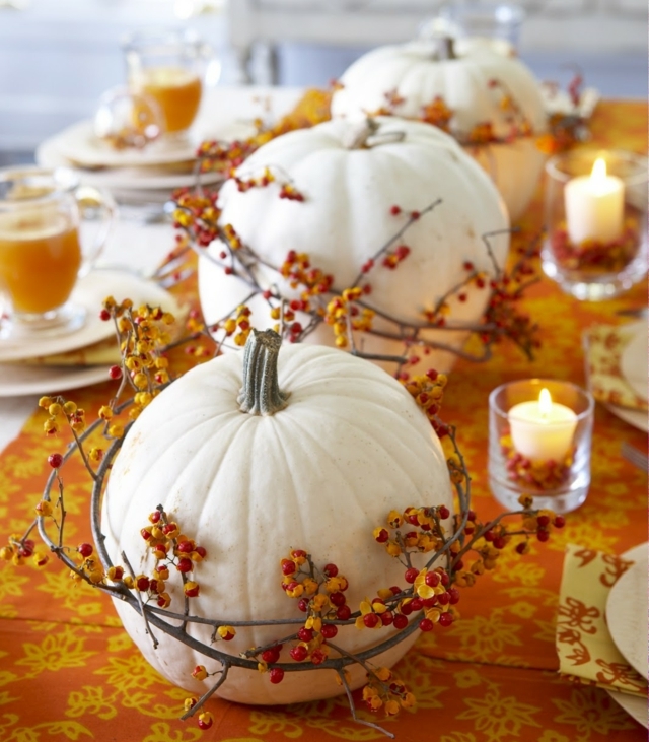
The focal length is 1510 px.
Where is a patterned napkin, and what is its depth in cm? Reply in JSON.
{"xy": [590, 623], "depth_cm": 98.5}
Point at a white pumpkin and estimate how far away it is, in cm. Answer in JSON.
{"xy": [272, 503], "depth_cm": 91.4}
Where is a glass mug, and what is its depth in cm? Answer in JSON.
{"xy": [168, 73], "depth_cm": 172.9}
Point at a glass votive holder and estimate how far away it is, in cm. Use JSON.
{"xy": [595, 222], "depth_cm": 137.6}
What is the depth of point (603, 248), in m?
1.381
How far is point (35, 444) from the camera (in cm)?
117.4
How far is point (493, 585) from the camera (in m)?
1.045
